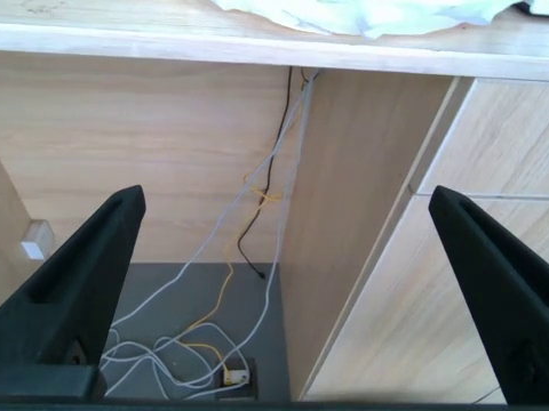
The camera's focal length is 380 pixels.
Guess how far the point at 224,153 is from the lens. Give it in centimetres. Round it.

96 cm

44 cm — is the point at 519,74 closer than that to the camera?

Yes

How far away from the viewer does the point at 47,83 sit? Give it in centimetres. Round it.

80 cm

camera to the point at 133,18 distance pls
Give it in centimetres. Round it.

28 cm

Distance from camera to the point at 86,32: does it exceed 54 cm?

No

